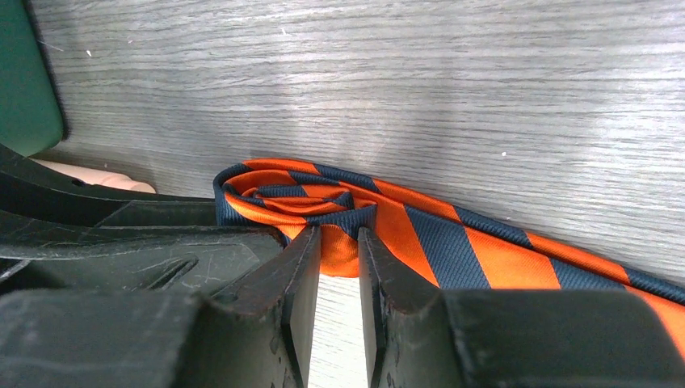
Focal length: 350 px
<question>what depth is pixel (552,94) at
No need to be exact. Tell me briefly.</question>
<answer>4 in from the camera.</answer>
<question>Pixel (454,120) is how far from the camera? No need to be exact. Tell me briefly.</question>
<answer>Looks like 5 in.</answer>
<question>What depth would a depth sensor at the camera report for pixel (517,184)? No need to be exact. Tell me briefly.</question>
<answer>Roughly 5 in from the viewpoint.</answer>
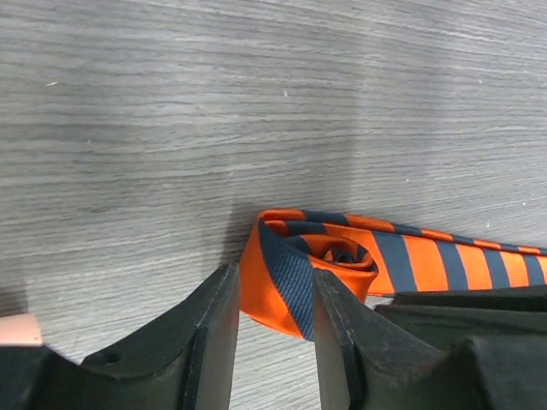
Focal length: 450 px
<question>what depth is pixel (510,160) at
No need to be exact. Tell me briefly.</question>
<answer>12 in from the camera.</answer>
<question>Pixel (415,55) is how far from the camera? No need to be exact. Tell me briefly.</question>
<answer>Looks like 9 in.</answer>
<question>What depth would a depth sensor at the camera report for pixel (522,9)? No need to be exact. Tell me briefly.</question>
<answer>Roughly 11 in from the viewpoint.</answer>
